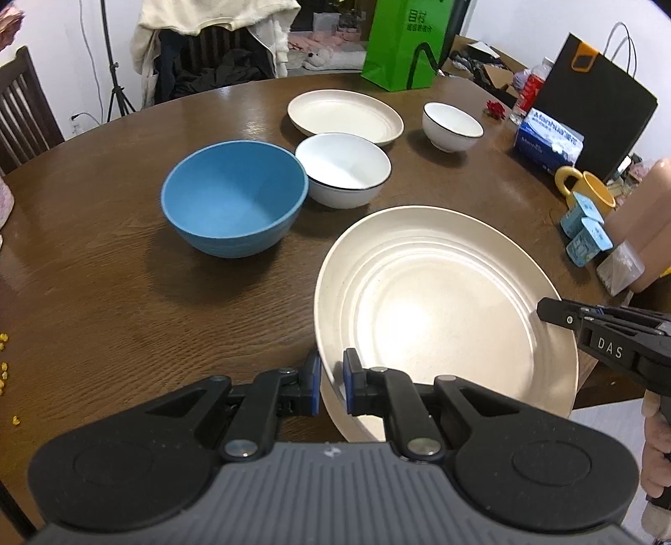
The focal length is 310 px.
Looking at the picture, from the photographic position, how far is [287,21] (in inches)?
39.39

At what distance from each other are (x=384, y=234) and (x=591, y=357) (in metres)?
0.368

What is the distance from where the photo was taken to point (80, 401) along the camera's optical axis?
215mm

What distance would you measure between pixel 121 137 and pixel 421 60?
0.672 metres

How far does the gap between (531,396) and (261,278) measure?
10.63 inches

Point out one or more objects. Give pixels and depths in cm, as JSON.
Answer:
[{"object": "big plate", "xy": [440, 310], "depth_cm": 20.4}]

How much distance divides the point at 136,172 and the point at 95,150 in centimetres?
15.3

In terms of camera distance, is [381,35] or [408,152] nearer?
[408,152]

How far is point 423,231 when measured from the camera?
22.5 cm

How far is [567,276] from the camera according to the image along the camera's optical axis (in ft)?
1.303

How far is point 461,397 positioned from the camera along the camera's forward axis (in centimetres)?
8.1

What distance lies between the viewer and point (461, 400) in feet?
0.257

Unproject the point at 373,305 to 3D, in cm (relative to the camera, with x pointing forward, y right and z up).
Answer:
(19.2, 2.4, -1.5)

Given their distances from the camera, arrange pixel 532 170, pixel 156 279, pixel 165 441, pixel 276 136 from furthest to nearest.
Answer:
pixel 532 170 → pixel 276 136 → pixel 156 279 → pixel 165 441

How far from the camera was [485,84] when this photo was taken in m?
1.240

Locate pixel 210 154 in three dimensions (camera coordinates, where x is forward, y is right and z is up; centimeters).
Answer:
(31.7, -14.1, 14.5)

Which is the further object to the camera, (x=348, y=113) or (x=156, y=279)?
(x=348, y=113)

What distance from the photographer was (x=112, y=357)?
9.67 inches
